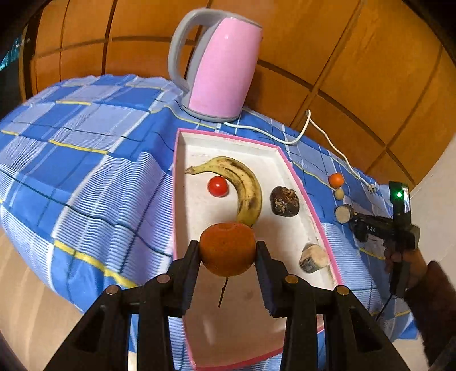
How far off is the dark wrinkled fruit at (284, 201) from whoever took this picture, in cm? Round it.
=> Maybe 23 cm.
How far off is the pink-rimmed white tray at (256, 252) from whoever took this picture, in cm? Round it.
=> Maybe 11 cm.
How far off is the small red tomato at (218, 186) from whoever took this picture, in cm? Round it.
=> Maybe 21 cm.
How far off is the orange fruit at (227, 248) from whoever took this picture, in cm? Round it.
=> Maybe 10 cm.
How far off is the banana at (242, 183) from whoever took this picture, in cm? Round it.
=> Maybe 23 cm.
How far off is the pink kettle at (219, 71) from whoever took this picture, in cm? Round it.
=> Maybe 27 cm.
